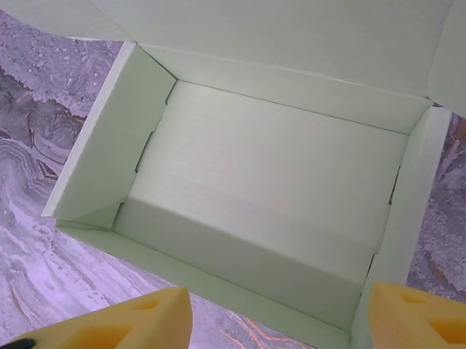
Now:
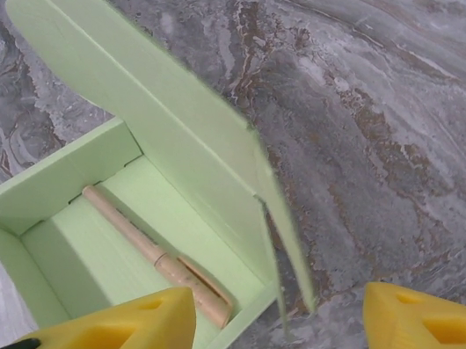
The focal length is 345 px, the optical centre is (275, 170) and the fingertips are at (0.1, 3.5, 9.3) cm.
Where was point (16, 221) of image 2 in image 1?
[98, 215]
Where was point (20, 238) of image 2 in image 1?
[114, 231]
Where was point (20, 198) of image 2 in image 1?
[87, 187]
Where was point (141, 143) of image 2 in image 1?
[171, 60]
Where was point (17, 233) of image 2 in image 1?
[107, 227]
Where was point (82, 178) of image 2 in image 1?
[132, 136]
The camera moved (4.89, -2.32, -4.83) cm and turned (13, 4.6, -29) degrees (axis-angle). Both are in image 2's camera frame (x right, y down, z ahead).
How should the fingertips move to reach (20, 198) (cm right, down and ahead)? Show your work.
Match in image 1: (87, 187)
Lens distortion: small
With the camera's turn undone = (87, 187) rotated by (-13, -4.6, 29) degrees = (46, 159)
Disparity in y = 159 - 198 = -39 px
Pixels from centre = 159 - 170 = -11 px
Depth = (focal length * move down - pixels from centre * move ahead) / disparity = (345 * (-2.32) - (-11) * (-4.83)) / (-39) = (-800.4 - 53.13) / (-39) = -853.53 / (-39) = 21.9 cm
Right of the camera: about -16.4 cm
Down from the camera: about 1.8 cm
From the fingertips = (right, down, depth) - fingertips = (-16.4, 1.8, 21.9) - (0.1, 3.5, 9.3) = (-16.5, -1.7, 12.6) cm
Would the fingertips close on that exact spot? no
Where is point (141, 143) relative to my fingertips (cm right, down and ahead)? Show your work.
Match in image 1: (171, 60)
Lens distortion: small
With the camera's turn undone = (171, 60) rotated by (-13, -4.6, 29) degrees = (194, 96)
Disparity in x = 194 - 141 = 53 px
Pixels from centre = 194 - 275 = -81 px
Depth = (focal length * move right - pixels from centre * move ahead) / disparity = (345 * 4.89 - (-81) * (-4.83)) / 53 = (1687.05 - 391.23) / 53 = 1295.82 / 53 = 24.4 cm
Right of the camera = (x - centre x) * depth / focal length = (141 - 275) * 24.4 / 345 = -9.5 cm
Down from the camera = (y - centre y) * depth / focal length = (143 - 170) * 24.4 / 345 = -1.9 cm
From the fingertips = (right, down, depth) - fingertips = (-9.5, -1.9, 24.4) - (0.1, 3.5, 9.3) = (-9.6, -5.4, 15.1) cm
Would the fingertips close on that exact spot? no
